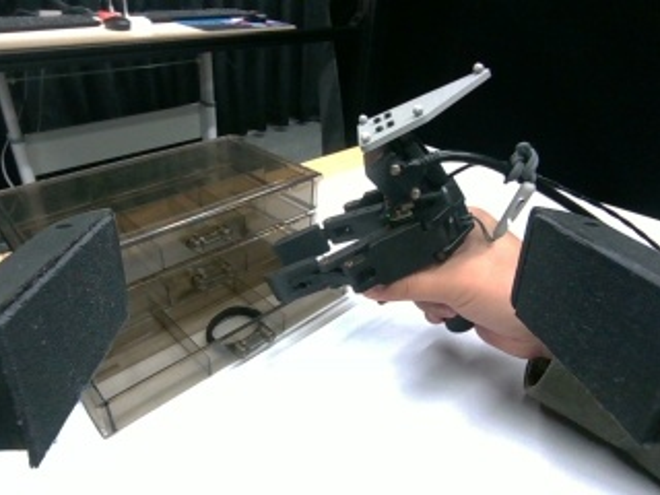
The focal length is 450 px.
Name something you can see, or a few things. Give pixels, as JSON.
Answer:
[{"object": "black ring", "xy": [232, 326]}, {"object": "smoked clear drawer box", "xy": [161, 194]}]

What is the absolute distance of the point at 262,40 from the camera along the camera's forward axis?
1.266m

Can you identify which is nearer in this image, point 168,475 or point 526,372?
point 168,475

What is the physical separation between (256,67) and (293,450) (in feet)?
7.161

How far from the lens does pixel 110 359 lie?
1.039ft

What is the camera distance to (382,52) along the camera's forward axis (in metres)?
1.292

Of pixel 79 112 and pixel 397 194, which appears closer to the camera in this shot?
pixel 397 194

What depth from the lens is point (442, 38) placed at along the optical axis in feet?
3.641

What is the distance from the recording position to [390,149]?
10.63 inches

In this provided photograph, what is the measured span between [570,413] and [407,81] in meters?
1.112

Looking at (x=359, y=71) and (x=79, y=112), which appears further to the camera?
(x=79, y=112)

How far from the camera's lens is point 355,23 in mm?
1357

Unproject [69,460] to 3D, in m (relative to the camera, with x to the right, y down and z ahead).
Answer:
(-0.156, 0.128, 0.253)

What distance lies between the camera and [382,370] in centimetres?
34.2

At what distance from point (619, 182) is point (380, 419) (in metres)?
0.763

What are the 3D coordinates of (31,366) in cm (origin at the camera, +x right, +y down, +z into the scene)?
(-4.4, 1.8, 6.3)

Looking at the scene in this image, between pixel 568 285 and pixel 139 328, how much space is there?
302 mm

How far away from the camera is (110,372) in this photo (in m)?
0.308
